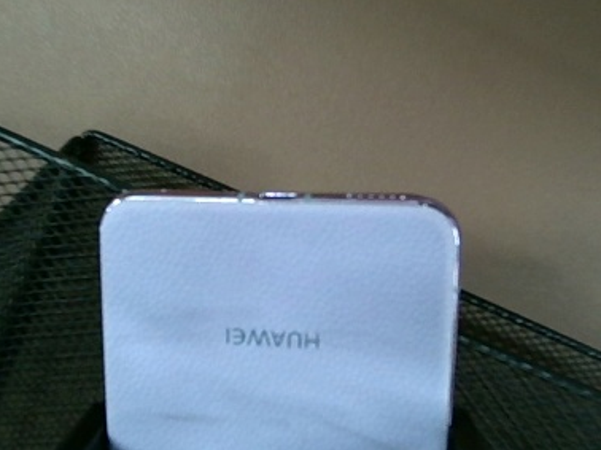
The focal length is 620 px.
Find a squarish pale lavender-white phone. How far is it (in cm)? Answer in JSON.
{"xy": [277, 380], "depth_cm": 12.2}
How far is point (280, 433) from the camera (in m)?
0.124
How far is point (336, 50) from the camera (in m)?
0.217
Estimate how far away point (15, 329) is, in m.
0.221
